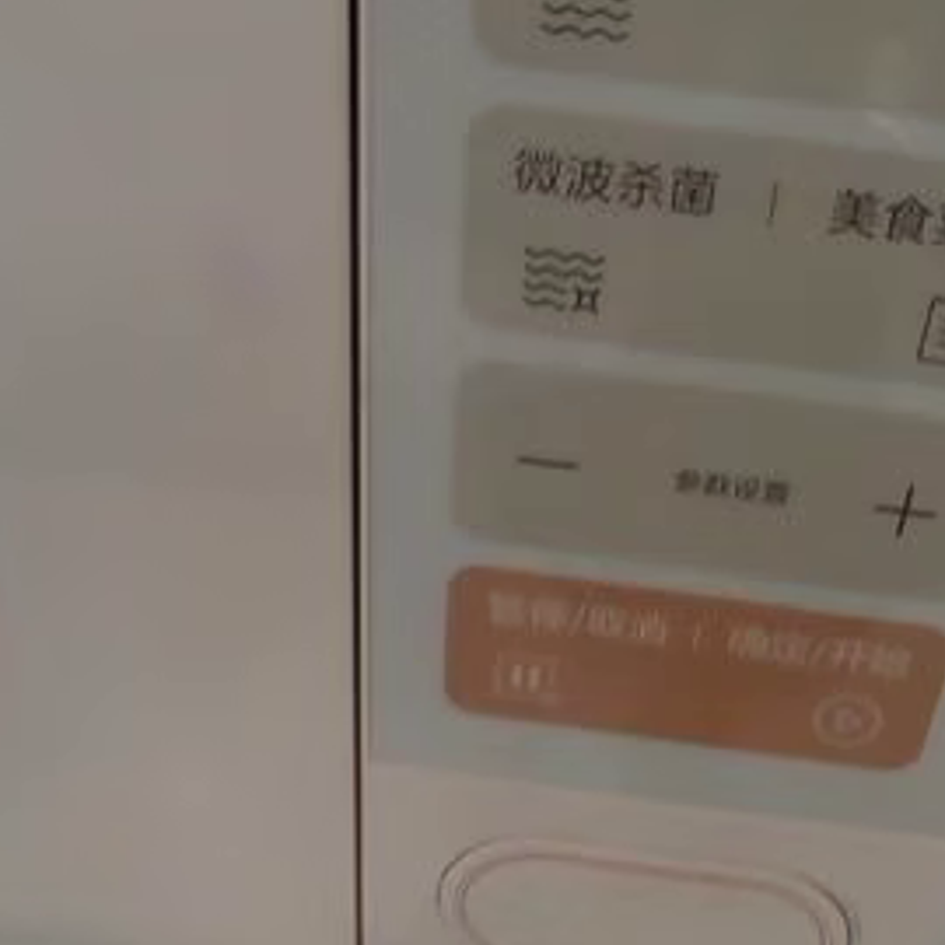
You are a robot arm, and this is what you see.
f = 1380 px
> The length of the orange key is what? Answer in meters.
0.059
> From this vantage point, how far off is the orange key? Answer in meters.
0.166
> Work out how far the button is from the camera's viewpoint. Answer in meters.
0.195
